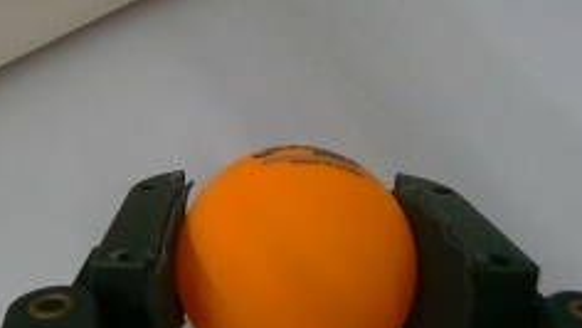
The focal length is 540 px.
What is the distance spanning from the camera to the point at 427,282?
0.08 m

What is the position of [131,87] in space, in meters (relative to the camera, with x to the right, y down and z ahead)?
(-0.045, -0.022, 0.148)

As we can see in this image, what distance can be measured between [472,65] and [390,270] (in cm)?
10.0

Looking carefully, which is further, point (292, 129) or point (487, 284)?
point (292, 129)

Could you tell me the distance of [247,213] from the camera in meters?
0.07

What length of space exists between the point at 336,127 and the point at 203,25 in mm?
51

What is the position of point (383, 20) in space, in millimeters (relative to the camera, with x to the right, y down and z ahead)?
(27, -42, 162)

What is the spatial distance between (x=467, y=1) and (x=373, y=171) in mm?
65

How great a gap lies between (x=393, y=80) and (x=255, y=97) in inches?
1.51

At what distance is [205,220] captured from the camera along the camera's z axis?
0.07 metres

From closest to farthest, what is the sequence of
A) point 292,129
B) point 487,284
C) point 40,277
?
point 487,284 < point 40,277 < point 292,129

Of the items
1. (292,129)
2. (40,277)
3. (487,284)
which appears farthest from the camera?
(292,129)

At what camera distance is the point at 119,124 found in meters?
0.14

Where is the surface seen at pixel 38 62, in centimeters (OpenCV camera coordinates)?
(-7.4, -3.0, 15.1)

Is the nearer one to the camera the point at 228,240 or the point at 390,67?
the point at 228,240

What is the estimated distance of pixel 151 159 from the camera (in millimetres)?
138

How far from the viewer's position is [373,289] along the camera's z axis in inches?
2.74

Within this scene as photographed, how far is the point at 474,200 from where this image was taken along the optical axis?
0.14 m

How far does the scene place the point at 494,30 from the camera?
0.530 feet

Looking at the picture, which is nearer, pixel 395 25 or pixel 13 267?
pixel 13 267

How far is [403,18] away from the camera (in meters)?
0.16

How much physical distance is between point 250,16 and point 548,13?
0.286 feet

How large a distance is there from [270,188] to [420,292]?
0.091 ft
